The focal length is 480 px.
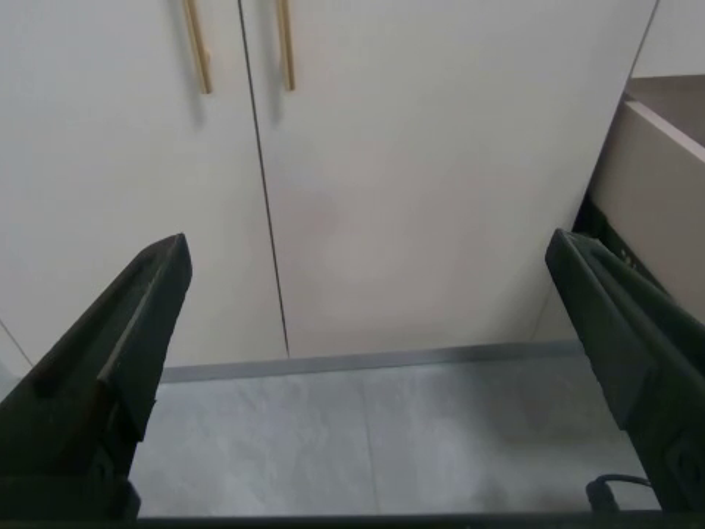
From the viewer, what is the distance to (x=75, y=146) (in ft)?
1.677

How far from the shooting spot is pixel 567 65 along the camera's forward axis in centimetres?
51.2

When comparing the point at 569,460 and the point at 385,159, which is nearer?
the point at 385,159

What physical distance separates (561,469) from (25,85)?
3.049 ft

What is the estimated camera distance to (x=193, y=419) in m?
0.861

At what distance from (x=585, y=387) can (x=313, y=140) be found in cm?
71.4

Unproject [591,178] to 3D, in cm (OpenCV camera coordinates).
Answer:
(32.2, -11.6, 64.3)

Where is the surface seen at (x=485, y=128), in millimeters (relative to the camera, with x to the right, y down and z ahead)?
(155, -158, 554)

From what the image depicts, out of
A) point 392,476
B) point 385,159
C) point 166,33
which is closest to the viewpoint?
point 166,33

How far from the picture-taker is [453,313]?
778 mm

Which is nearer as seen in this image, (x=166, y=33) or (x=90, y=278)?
(x=166, y=33)

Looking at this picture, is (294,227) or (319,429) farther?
(319,429)

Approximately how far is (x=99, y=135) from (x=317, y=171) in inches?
9.65

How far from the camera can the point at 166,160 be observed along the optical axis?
536 millimetres

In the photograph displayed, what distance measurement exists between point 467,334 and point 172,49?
621 mm

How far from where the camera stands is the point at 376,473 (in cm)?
79.3

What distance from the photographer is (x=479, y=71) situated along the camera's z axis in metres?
0.505

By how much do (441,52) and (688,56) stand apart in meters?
0.279

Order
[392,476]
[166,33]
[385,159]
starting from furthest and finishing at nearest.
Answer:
1. [392,476]
2. [385,159]
3. [166,33]

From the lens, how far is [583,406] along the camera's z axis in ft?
2.876

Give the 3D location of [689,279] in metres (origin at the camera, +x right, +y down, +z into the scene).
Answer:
(0.359, 0.016, 0.507)

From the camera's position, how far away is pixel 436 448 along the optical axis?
2.700ft

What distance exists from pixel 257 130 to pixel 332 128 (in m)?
0.084
